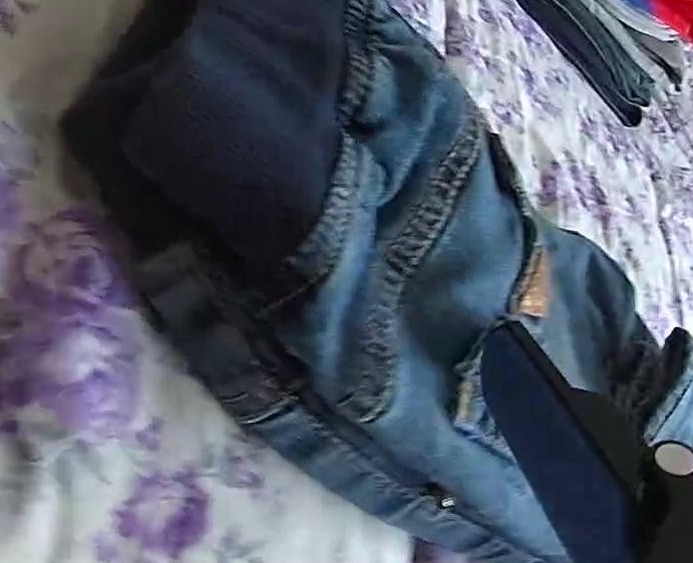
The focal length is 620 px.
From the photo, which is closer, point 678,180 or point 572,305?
point 572,305

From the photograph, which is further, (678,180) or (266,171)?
(678,180)

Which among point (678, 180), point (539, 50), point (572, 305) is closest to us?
point (572, 305)

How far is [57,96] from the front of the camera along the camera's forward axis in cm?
12.9

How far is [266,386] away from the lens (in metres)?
0.13

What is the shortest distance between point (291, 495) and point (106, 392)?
49 millimetres

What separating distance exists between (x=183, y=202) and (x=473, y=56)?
284 millimetres

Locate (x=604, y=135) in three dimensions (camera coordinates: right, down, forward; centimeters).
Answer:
(24.2, -12.1, 52.5)

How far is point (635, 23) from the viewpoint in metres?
0.54

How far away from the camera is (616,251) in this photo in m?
0.42

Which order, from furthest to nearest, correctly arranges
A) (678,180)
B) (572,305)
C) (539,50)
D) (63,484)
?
(678,180)
(539,50)
(572,305)
(63,484)

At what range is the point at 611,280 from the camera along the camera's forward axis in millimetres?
302

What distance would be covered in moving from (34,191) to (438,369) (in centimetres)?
10.2

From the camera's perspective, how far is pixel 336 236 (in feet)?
0.41

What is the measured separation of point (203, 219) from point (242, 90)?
0.03m

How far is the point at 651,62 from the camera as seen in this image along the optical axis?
1.851ft

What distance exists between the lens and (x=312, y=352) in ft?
0.41

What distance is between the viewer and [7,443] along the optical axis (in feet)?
0.32

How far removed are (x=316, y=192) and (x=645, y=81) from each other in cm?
60.1

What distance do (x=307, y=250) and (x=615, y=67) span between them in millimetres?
576

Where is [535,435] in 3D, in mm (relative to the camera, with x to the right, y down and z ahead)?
(33, 27, 100)

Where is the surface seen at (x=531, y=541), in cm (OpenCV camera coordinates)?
(5.9, 8.1, 17.3)

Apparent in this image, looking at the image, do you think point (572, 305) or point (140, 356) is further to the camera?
point (572, 305)
